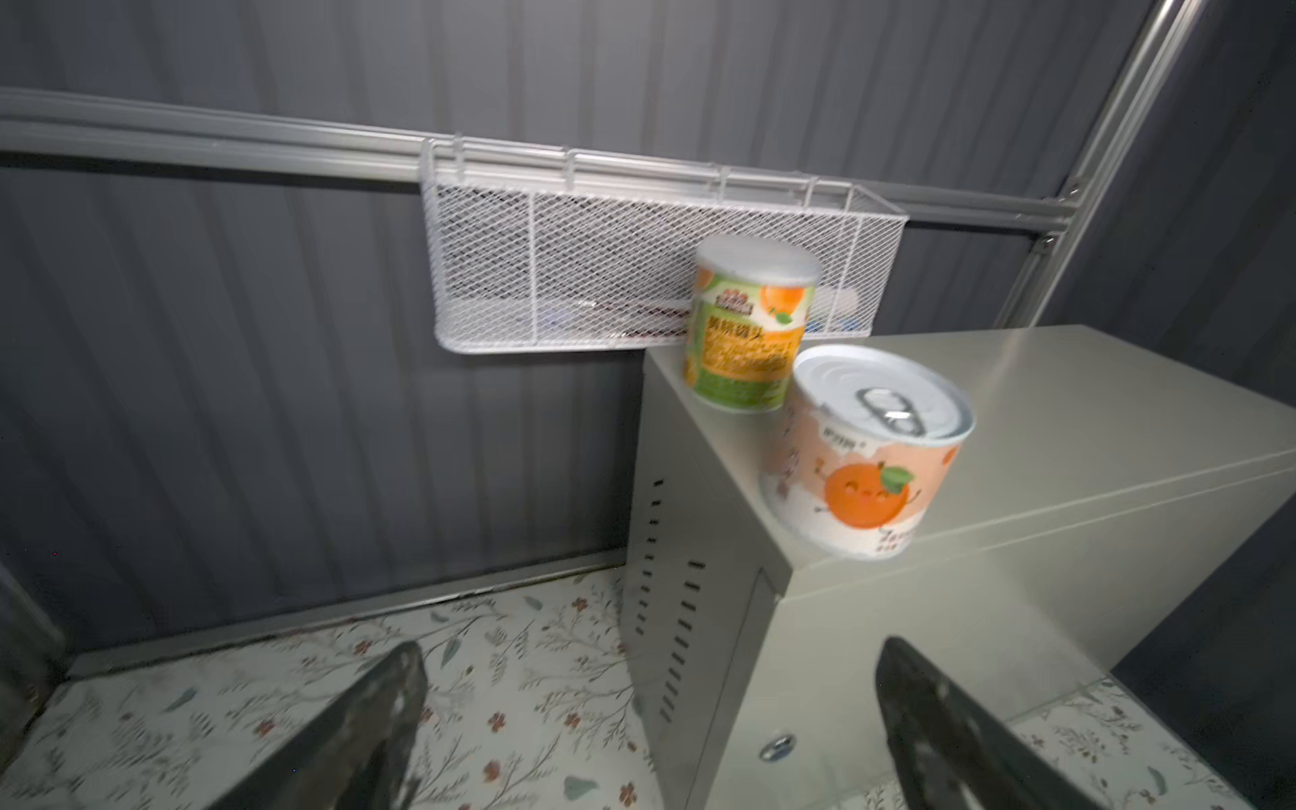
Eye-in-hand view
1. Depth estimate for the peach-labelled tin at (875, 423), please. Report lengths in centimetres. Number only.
17.8
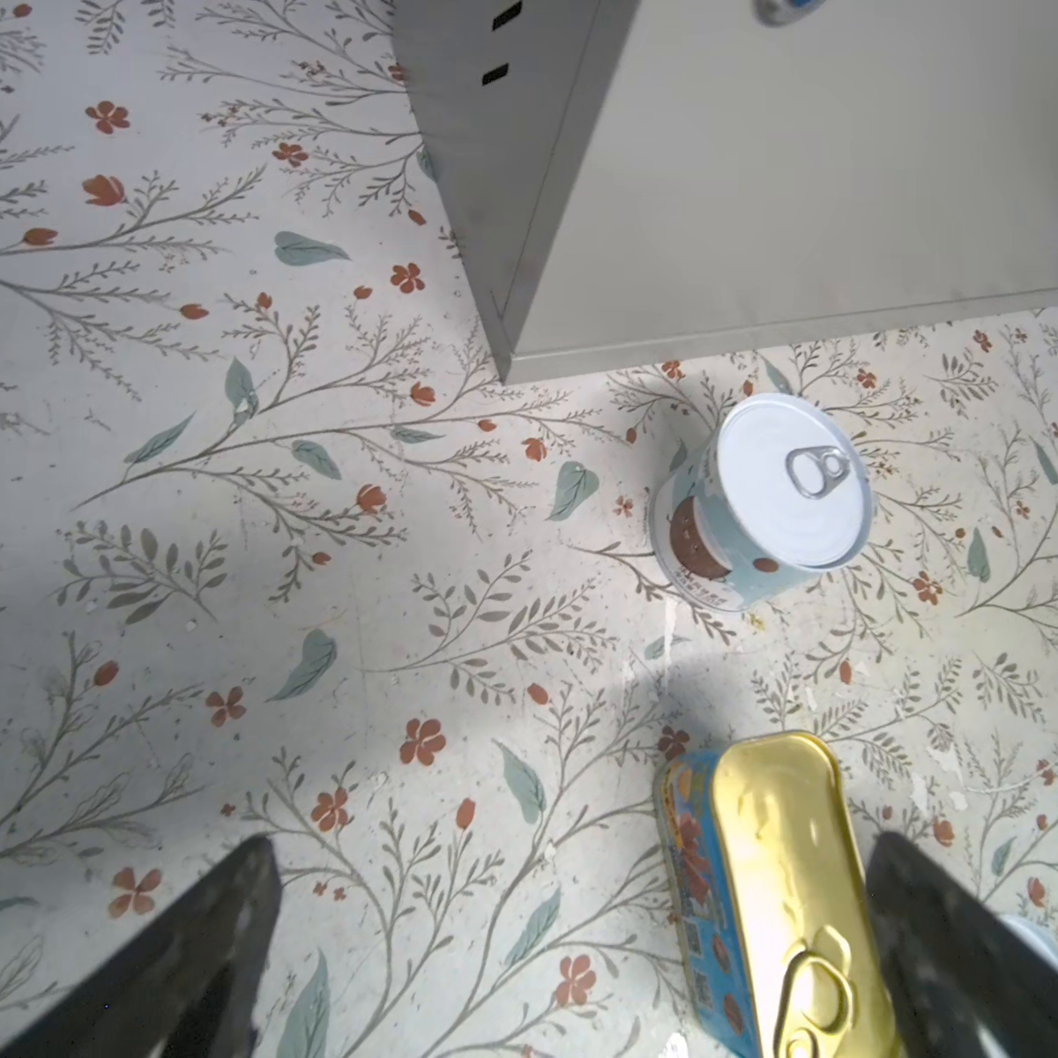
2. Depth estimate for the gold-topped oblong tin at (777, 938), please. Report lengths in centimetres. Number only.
19.1
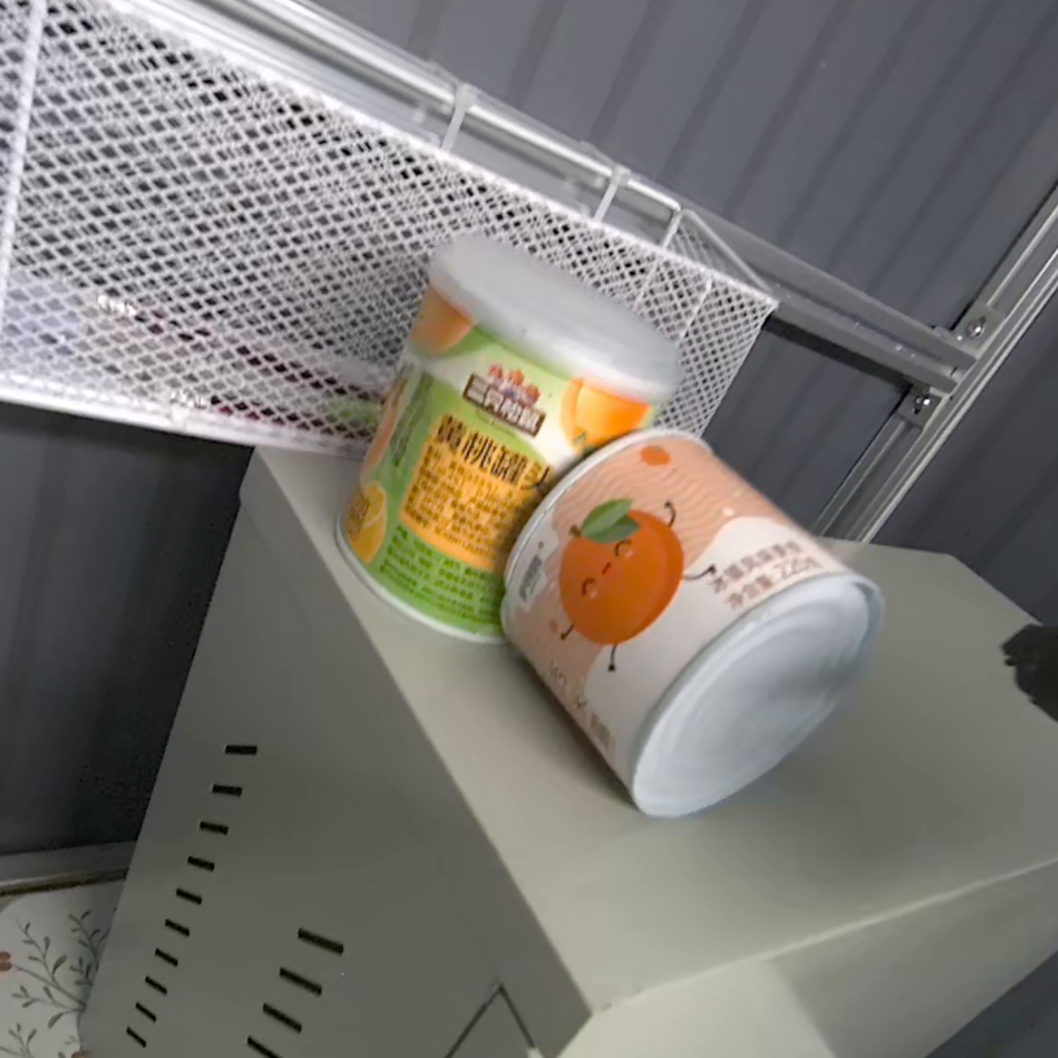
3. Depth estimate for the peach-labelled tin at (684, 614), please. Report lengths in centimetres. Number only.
19.6
